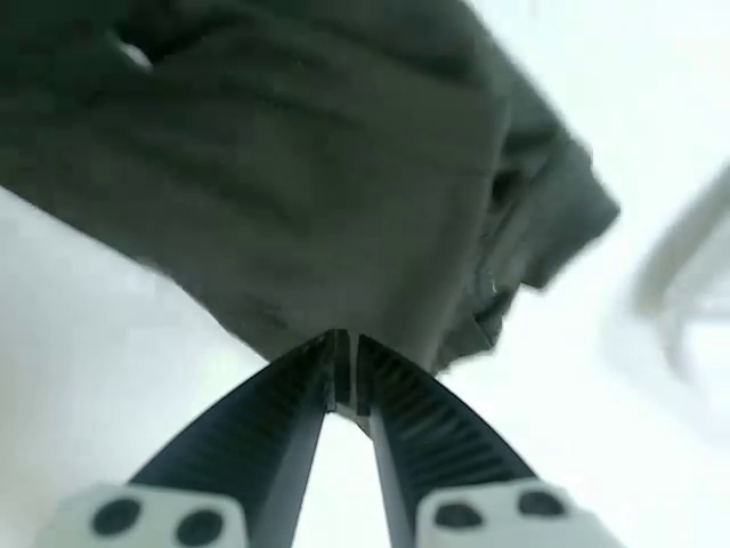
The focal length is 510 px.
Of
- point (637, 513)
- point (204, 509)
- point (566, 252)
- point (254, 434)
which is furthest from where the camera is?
point (637, 513)

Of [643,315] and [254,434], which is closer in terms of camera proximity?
[254,434]

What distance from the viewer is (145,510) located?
7.1cm

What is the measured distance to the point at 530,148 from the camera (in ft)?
0.52

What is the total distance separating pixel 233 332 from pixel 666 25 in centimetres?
16.7

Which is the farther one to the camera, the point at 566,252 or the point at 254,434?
the point at 566,252

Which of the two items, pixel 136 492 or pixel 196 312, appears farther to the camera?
pixel 196 312

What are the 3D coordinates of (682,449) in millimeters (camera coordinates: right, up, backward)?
(118, -67, -199)

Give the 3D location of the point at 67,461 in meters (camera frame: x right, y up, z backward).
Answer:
(-0.111, -0.067, -0.185)

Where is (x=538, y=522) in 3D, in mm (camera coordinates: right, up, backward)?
(22, -34, -71)

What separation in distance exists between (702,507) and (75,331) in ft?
0.81

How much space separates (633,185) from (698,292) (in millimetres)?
39

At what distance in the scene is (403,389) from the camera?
107 mm

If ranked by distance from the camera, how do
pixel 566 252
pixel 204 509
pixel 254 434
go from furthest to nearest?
pixel 566 252, pixel 254 434, pixel 204 509

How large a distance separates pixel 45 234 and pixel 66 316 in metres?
0.03

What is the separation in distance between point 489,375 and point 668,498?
0.09 m

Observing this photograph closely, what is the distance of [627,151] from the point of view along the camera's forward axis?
0.545ft

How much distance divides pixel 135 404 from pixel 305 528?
7.9 centimetres

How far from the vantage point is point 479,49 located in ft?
0.49

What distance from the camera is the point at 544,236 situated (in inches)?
6.54

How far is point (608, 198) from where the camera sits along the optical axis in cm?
16.7

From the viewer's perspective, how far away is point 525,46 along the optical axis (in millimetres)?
156

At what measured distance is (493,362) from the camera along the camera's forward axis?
7.26 inches
